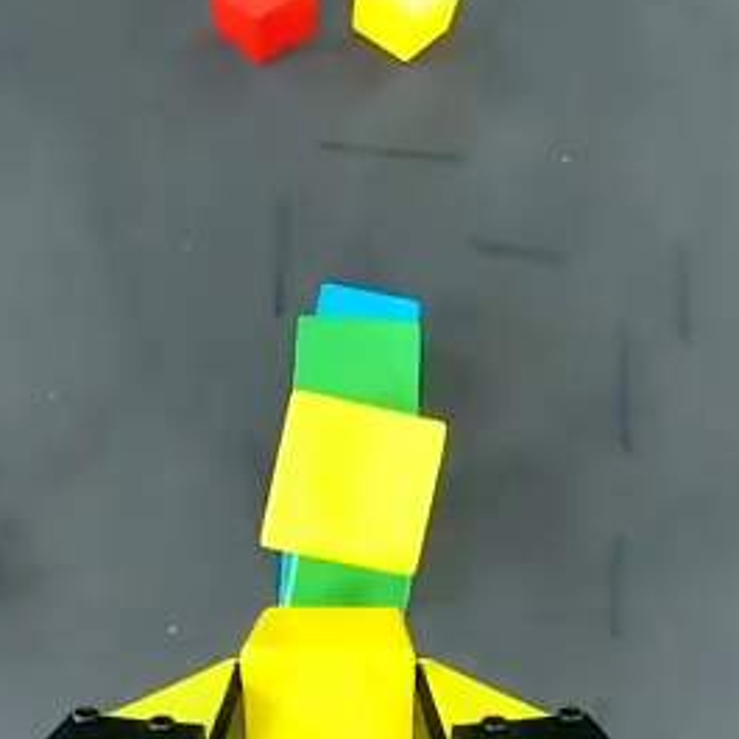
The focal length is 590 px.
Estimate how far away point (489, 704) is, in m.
0.086
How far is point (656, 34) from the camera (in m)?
0.211
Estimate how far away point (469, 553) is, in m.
0.200
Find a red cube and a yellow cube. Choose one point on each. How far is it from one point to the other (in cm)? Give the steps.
Red cube: pixel (266, 1), depth ≈ 16.7 cm
Yellow cube: pixel (352, 486), depth ≈ 10.9 cm
Gap in the image plane ≈ 17.5 cm
Depth gap = 16.7 - 10.9 = 5.8 cm
Straight-line distance = sqrt(gap in the image plane^2 + depth gap^2) = sqrt(17.5^2 + 5.8^2) = 18.4 cm
